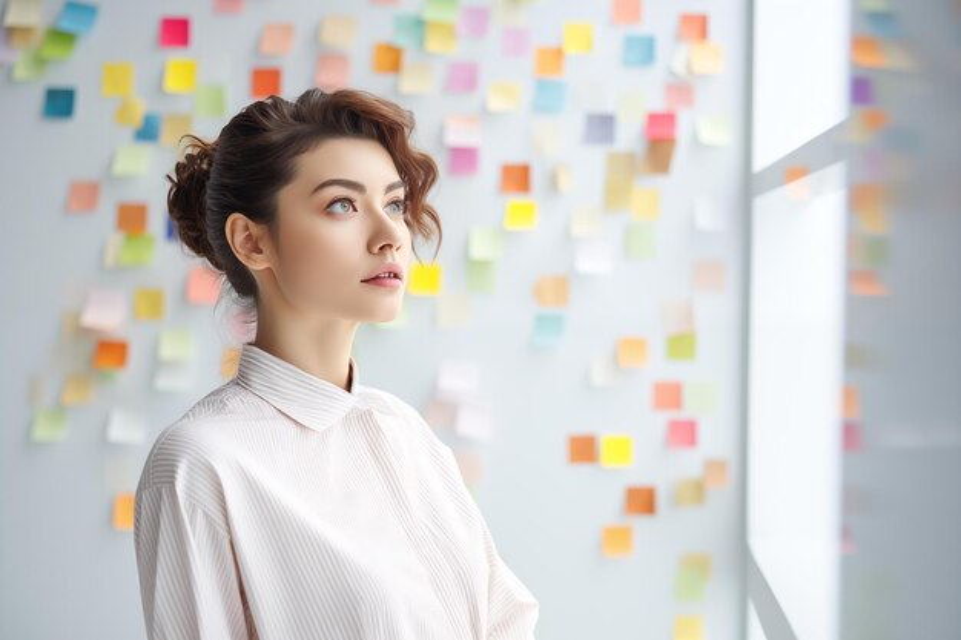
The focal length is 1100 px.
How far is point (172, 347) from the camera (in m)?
2.631
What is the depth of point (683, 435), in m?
2.641
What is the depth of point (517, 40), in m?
2.619
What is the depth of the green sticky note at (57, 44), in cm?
261.1
